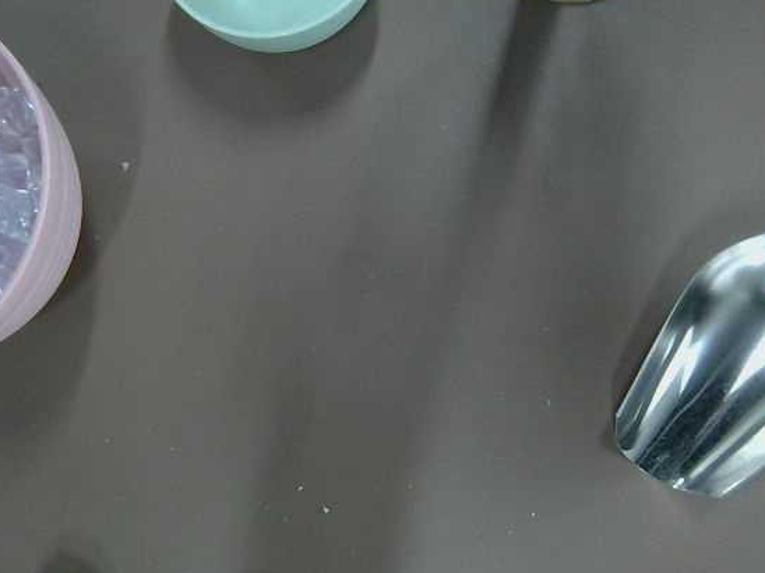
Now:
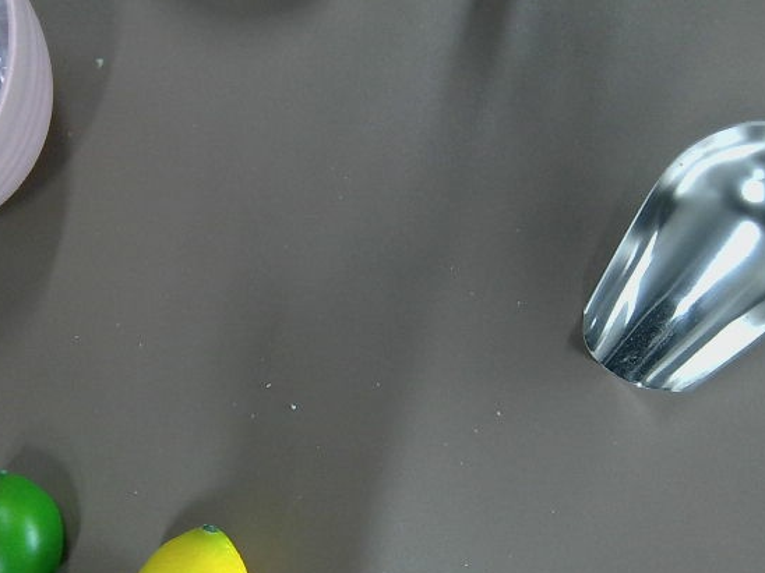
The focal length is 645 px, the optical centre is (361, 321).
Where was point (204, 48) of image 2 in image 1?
[228, 150]
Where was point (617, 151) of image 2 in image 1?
[642, 246]
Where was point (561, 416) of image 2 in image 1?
[596, 514]
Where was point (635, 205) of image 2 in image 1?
[663, 300]
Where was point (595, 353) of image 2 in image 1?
[628, 452]
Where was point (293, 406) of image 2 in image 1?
[326, 508]
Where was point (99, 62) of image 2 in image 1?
[125, 165]
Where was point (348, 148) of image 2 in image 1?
[373, 248]
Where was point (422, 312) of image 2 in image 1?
[452, 412]
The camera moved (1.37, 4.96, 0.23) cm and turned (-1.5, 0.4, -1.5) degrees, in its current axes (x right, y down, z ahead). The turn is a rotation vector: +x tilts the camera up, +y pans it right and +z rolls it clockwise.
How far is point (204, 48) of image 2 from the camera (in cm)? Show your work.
In image 1: (228, 150)
Lens distortion: small
Without the rotation = (228, 150) rotated by (1.5, -0.4, 1.5) degrees = (227, 128)
Disparity in y = 128 - 48 = 80 px
Pixels from centre = 128 - 321 = -193 px
Depth = (focal length × move down - pixels from centre × move ahead) / disparity = (645 × 4.96 - (-193) × 0.23) / 80 = (3199.2 - (-44.39)) / 80 = 3243.59 / 80 = 40.5 cm
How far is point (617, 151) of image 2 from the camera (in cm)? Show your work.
In image 1: (642, 246)
Lens distortion: small
Without the rotation = (642, 246) rotated by (1.5, -0.4, 1.5) degrees = (640, 236)
Disparity in y = 236 - 151 = 85 px
Pixels from centre = 236 - 321 = -85 px
Depth = (focal length × move down - pixels from centre × move ahead) / disparity = (645 × 4.96 - (-85) × 0.23) / 85 = (3199.2 - (-19.55)) / 85 = 3218.75 / 85 = 37.9 cm
